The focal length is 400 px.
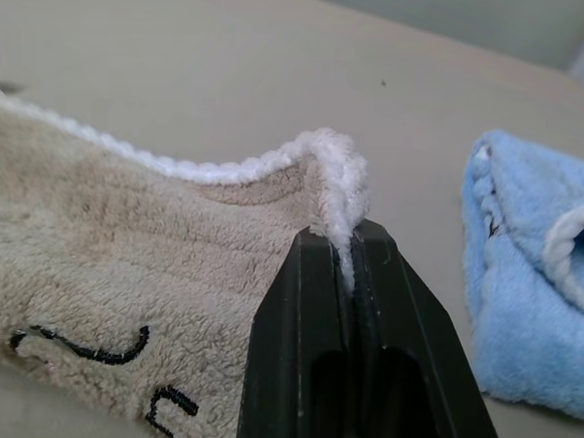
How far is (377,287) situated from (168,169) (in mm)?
86

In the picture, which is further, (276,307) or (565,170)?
(565,170)

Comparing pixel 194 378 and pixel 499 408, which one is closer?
pixel 194 378

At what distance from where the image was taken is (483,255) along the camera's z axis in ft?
0.579

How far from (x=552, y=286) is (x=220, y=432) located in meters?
0.129

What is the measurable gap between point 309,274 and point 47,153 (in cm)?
9.7

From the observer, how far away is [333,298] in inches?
2.66

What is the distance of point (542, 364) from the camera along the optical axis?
0.141m

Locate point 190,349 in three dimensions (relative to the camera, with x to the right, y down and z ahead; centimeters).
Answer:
(-2.4, 3.1, 9.4)

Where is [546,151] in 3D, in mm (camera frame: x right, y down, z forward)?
(144, -38, 219)

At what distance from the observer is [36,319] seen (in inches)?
3.81

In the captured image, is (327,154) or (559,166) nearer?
(327,154)

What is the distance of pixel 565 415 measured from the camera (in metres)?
0.146

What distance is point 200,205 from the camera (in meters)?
0.117

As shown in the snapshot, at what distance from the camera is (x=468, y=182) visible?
8.62 inches

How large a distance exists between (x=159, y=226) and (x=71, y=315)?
0.104 ft

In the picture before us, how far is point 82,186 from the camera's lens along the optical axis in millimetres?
117

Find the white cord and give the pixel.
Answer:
[342,185]
